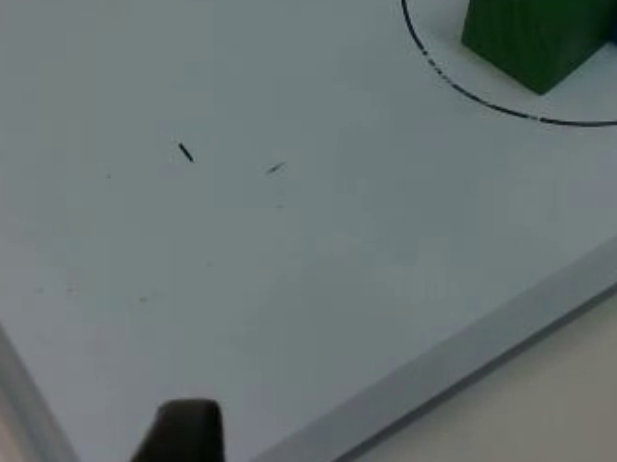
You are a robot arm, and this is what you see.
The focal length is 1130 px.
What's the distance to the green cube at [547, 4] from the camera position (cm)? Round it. Roughly 48 cm.
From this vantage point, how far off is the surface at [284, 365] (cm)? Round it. The depth is 43 cm.
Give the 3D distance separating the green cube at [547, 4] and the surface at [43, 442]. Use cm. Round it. 27 cm
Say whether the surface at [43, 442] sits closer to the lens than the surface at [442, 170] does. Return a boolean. true
